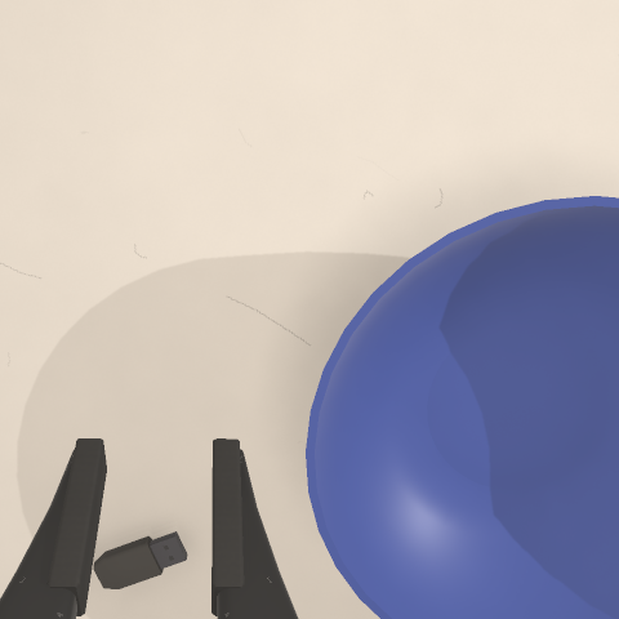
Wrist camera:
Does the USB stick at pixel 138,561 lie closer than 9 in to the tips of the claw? Yes
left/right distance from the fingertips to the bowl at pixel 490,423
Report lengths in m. It comes to 0.118 m right.
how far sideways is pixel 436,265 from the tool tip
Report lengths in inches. About 3.3 in right.
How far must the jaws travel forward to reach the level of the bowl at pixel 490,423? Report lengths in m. Still 0.106 m.
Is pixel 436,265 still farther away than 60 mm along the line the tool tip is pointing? Yes
